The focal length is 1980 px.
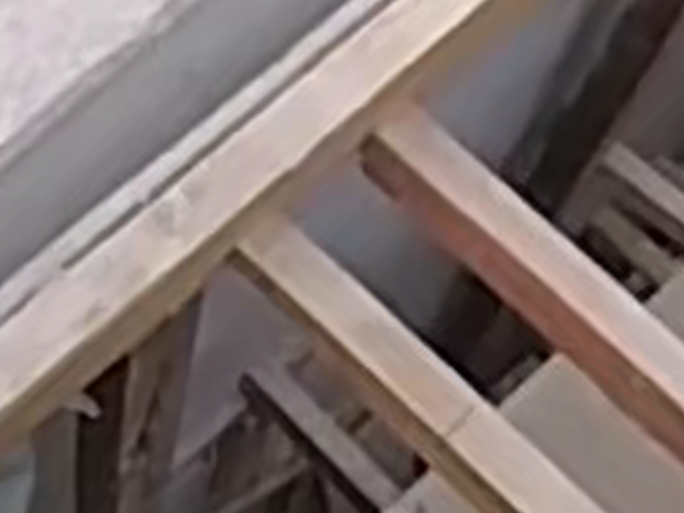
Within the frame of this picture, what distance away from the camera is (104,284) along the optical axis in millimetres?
920

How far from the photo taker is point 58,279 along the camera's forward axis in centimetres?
91.8

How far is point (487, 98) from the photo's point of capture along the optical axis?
2.453 metres

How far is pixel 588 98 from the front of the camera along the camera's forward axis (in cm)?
253.7

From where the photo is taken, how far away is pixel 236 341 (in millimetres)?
2470

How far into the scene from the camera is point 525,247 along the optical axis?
1.270 m

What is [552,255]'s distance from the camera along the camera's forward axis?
1268 millimetres

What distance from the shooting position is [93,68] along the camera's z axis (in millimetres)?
965

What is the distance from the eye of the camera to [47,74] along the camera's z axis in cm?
94.7
